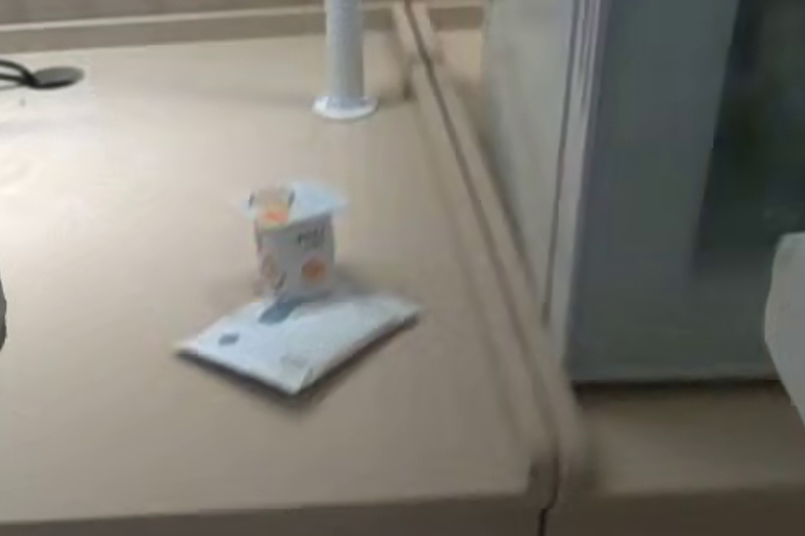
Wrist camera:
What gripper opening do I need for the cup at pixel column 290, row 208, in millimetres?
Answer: 50
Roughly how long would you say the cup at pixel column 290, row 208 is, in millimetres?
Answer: 75
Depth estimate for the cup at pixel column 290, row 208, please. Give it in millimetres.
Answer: 663
